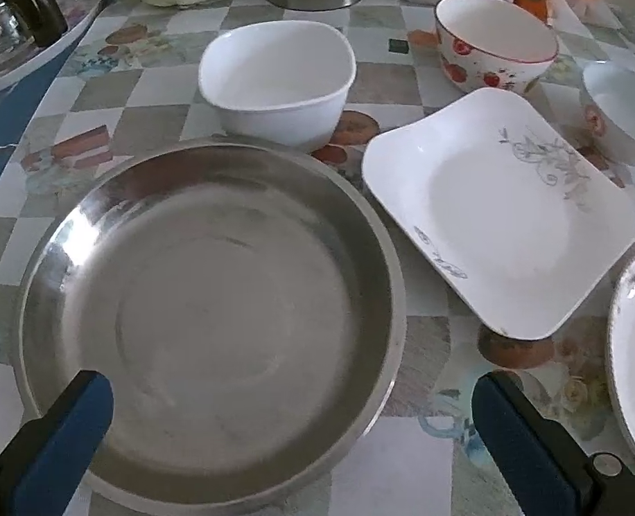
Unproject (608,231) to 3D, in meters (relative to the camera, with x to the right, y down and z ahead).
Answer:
(0.207, -0.018, 0.250)

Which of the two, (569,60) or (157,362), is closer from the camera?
(157,362)

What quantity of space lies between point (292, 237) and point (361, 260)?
0.169 ft

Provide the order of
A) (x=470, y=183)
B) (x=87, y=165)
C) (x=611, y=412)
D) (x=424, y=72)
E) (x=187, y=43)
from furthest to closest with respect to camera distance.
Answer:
(x=187, y=43)
(x=424, y=72)
(x=87, y=165)
(x=470, y=183)
(x=611, y=412)

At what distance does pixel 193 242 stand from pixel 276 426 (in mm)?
133

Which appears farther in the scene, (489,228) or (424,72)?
(424,72)

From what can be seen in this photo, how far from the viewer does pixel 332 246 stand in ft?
0.879

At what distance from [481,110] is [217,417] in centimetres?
28.7

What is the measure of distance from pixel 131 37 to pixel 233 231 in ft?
1.019

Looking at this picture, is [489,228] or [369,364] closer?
[369,364]

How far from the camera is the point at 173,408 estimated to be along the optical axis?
22.4 centimetres

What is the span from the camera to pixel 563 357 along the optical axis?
0.232 m

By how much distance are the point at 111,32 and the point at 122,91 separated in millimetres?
137

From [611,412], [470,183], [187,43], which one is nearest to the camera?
[611,412]

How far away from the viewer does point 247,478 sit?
0.194 m

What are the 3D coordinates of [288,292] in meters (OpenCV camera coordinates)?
(-0.018, 0.021, 0.258)

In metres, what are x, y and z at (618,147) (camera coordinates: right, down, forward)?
(0.245, -0.087, 0.273)

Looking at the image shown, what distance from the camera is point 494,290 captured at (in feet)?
0.802

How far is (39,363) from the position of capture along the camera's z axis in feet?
0.696

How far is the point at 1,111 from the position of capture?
36.4 cm

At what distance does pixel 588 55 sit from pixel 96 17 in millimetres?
619

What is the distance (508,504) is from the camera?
19.2cm

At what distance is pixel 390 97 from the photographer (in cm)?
34.3
